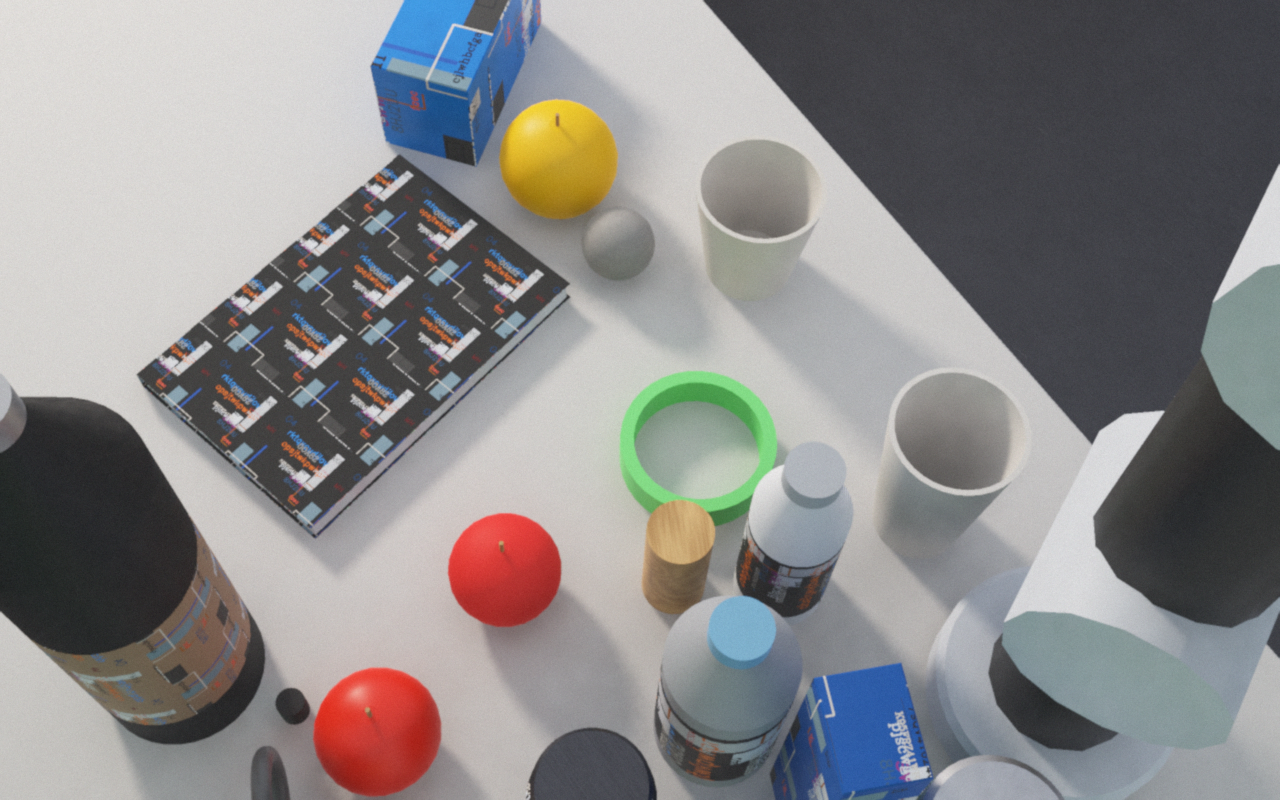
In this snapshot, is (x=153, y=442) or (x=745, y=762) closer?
(x=745, y=762)

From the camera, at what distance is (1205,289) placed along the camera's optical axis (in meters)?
1.719

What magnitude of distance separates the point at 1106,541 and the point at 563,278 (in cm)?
41.2

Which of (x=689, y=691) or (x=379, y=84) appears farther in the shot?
(x=379, y=84)

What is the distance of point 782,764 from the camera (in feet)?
2.391

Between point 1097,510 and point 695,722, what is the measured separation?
208 mm

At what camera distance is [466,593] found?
0.770 m

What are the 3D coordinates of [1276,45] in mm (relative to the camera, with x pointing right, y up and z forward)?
(842, 469, 1903)

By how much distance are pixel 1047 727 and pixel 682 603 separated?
203 mm

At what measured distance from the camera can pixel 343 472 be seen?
831 millimetres

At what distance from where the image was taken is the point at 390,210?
3.010 feet

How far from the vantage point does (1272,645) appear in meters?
1.512

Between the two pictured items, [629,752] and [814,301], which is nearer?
[629,752]

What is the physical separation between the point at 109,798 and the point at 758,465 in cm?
39.5

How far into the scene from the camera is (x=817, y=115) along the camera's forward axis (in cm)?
182.5

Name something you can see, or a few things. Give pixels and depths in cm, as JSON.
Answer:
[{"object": "cup", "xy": [950, 450], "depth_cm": 82.0}, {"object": "cylinder", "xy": [677, 556], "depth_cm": 74.7}]

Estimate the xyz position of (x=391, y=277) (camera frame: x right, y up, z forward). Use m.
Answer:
(-0.154, 0.076, 0.894)

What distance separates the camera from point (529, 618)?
0.782m
